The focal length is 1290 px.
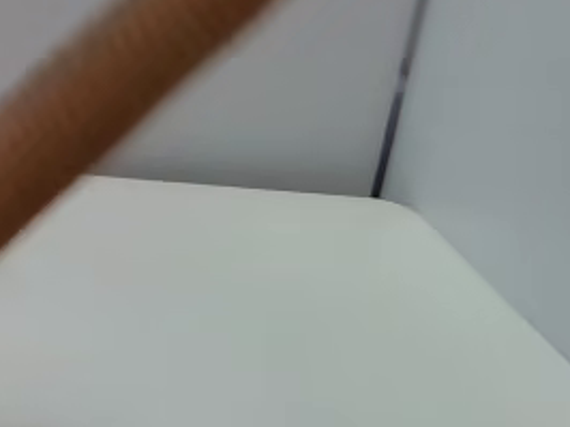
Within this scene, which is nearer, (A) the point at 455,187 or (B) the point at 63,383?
(B) the point at 63,383

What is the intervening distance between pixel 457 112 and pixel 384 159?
102 millimetres

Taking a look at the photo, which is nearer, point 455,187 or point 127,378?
point 127,378

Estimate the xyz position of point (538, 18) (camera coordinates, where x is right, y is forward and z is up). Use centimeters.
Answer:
(14.0, 73.5, 10.7)

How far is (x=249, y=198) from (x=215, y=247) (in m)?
0.099

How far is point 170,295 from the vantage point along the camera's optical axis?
0.673 metres

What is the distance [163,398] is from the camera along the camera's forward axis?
563 mm

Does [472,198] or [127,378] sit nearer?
[127,378]

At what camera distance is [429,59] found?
2.830 feet

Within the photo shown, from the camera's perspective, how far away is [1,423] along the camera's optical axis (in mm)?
515

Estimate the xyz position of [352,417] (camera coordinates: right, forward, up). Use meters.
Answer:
(0.030, 0.577, -0.091)

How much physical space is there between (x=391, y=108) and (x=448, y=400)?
327 mm

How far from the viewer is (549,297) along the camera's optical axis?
0.703 meters

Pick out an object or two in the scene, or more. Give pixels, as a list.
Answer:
- strap [41, 149]

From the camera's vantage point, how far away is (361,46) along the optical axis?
87.3cm

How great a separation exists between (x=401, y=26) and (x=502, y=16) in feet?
0.373

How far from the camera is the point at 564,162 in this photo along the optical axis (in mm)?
704

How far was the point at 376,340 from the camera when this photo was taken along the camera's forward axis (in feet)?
2.182
